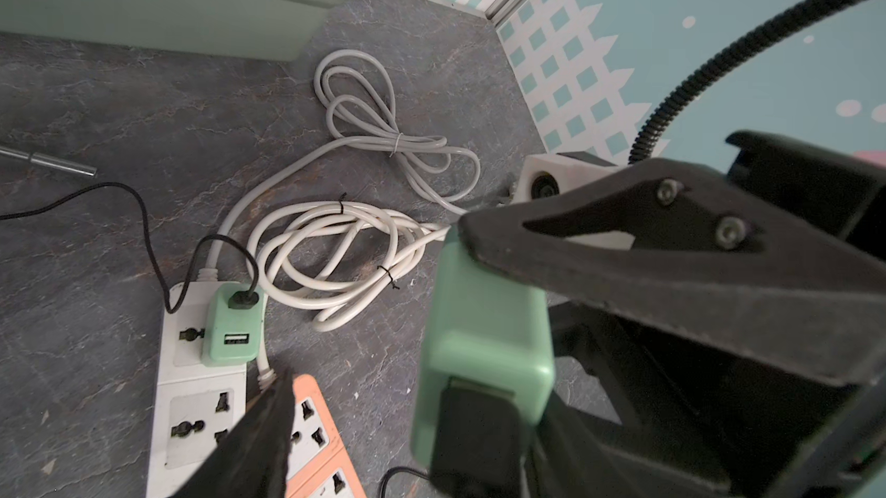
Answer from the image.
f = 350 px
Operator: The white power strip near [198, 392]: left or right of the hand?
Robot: Left.
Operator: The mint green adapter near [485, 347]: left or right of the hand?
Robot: Right.
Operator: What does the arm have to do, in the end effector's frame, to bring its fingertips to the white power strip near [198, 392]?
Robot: Left: 12.5 cm; down: 10.4 cm; forward: 7.9 cm.
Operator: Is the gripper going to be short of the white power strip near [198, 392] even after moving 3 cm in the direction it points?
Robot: Yep.
